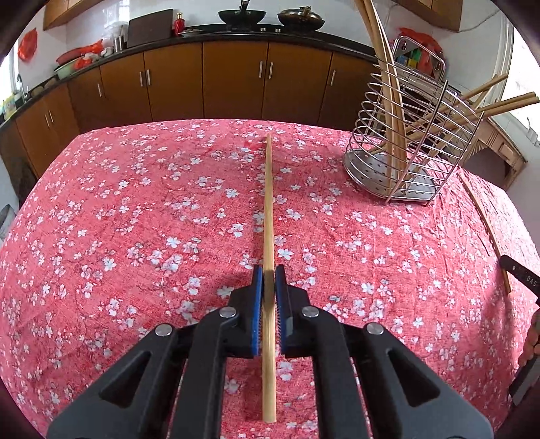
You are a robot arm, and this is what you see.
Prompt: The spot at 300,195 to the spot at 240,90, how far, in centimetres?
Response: About 115.5 cm.

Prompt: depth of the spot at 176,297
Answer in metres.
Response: About 0.110 m.

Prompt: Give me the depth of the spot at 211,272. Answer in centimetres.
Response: About 12.4 cm.

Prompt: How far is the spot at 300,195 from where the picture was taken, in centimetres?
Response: About 17.8 cm.

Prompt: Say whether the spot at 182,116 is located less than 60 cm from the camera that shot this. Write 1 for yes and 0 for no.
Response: 0

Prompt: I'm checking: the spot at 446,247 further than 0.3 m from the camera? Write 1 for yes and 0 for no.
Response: 0

